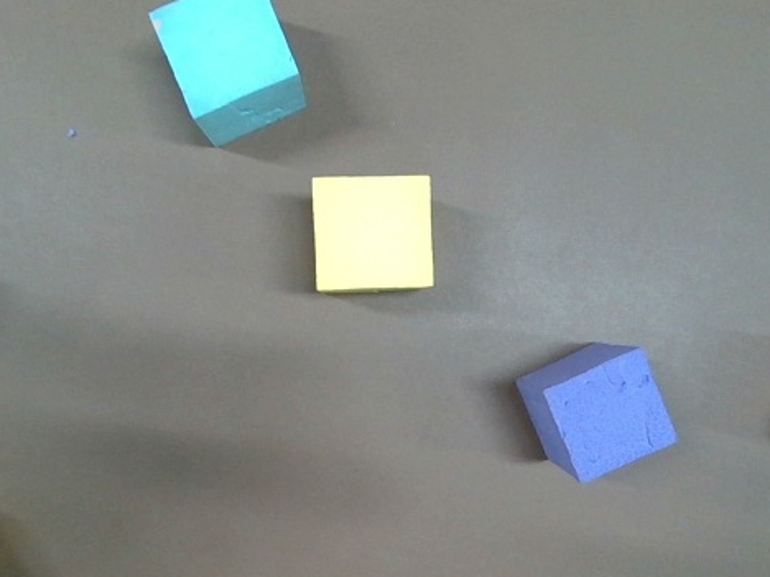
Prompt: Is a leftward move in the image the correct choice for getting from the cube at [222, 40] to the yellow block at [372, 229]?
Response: no

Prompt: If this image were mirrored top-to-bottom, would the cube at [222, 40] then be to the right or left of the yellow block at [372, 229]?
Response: left

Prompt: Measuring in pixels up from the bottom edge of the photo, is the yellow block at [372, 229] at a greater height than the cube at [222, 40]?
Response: no

